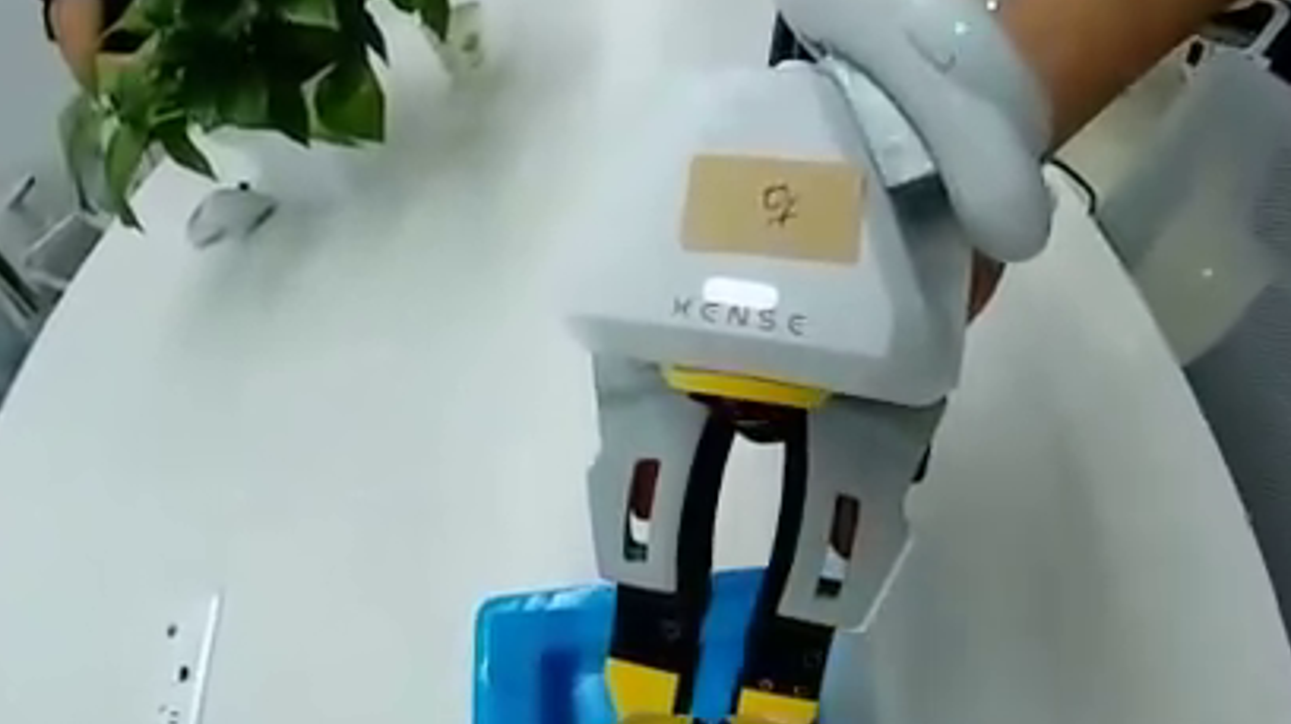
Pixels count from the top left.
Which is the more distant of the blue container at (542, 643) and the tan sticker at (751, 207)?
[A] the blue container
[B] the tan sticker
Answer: A
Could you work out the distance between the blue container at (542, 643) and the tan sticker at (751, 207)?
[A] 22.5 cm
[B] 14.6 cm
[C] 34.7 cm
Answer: A
